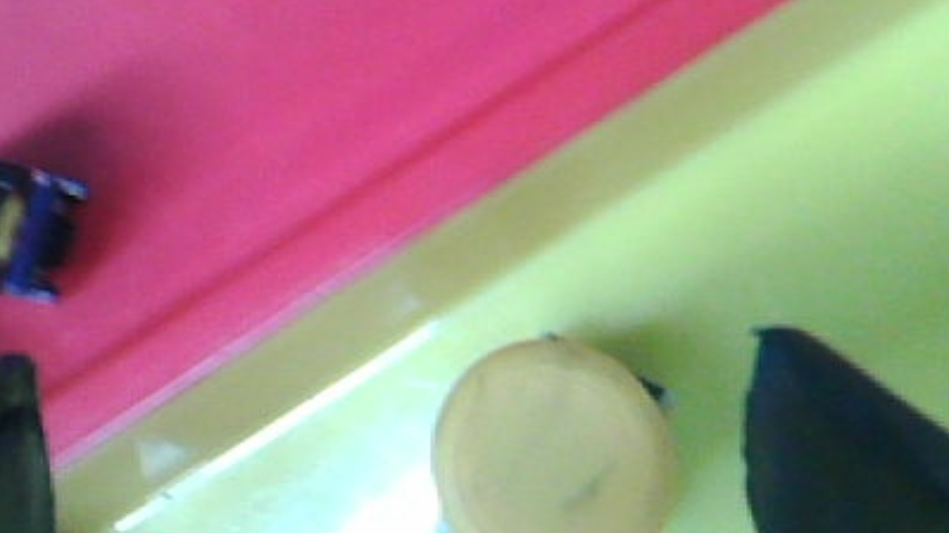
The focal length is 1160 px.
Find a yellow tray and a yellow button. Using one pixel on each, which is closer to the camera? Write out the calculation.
Yellow tray: pixel (907, 170), depth ~ 24.9 cm
Yellow button: pixel (552, 443), depth ~ 18.3 cm
Compare the depths: 18.3 < 24.9
Closer to the camera: yellow button
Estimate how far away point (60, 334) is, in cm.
28.6
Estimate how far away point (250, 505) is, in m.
0.266
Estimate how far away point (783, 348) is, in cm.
10.7
